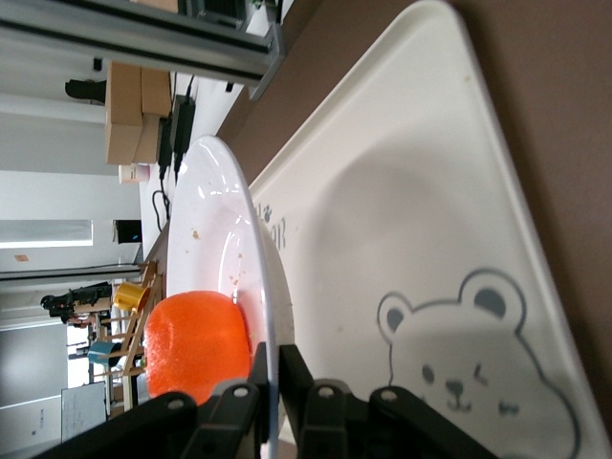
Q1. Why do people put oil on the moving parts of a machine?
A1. Oil reduces friction, so the parts move smoothly and wear out more slowly.

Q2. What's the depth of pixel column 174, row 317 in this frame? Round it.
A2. ~8 inches

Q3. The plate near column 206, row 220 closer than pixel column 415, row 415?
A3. No

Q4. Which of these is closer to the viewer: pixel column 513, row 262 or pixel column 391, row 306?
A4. Pixel column 513, row 262

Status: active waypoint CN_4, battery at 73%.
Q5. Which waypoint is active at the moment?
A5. CN_4

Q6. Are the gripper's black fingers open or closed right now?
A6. Nearly closed, on the dish's rim.

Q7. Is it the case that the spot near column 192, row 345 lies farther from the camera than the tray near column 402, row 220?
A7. No

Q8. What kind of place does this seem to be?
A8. It looks like an indoor workspace, with cardboard boxes and cables in the background.

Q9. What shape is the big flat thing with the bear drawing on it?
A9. It's a rectangle with rounded corners.

